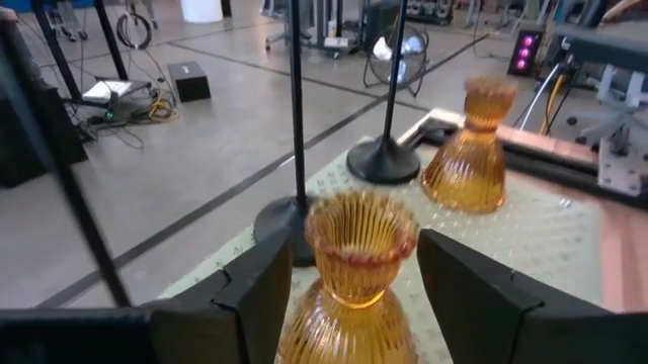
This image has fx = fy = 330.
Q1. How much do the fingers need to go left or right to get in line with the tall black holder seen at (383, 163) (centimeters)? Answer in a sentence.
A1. Centering the tool tip on the tall black holder seen at (383, 163) calls for a sideways translation of 3.8 cm right.

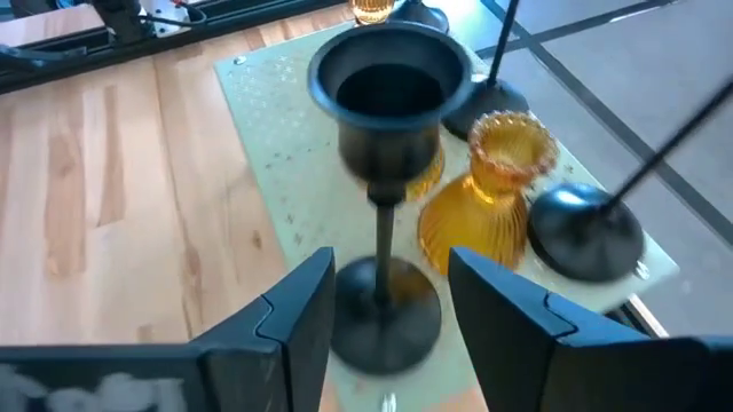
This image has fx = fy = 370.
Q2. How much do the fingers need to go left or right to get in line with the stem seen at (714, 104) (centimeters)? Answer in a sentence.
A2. Centering the tool tip on the stem seen at (714, 104) calls for a sideways translation of 12.1 cm right.

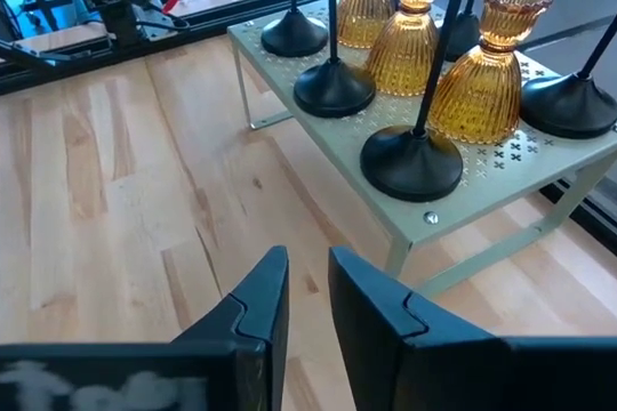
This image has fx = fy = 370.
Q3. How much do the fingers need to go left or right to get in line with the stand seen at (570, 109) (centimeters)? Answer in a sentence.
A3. Centering the tool tip on the stand seen at (570, 109) calls for a sideways translation of 19.6 cm right.

